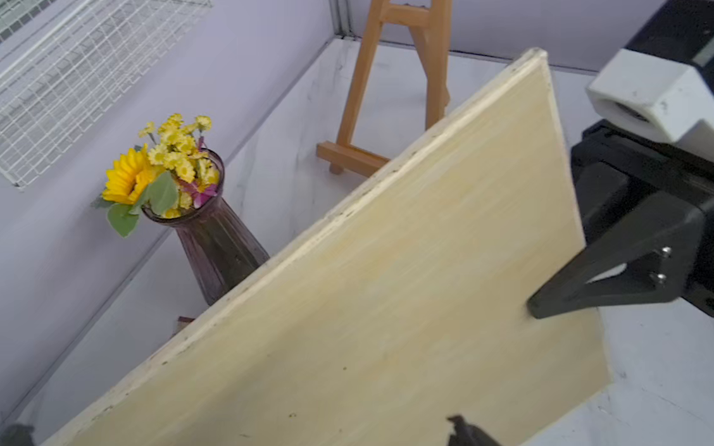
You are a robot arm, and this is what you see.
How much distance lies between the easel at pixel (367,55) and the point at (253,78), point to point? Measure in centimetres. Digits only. 27.1
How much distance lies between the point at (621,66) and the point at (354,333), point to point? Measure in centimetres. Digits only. 15.9
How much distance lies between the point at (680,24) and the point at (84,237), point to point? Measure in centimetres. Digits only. 62.0
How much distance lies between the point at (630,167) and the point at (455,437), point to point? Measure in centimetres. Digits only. 21.8
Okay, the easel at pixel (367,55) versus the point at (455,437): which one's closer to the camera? point at (455,437)
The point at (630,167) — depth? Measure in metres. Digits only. 0.273
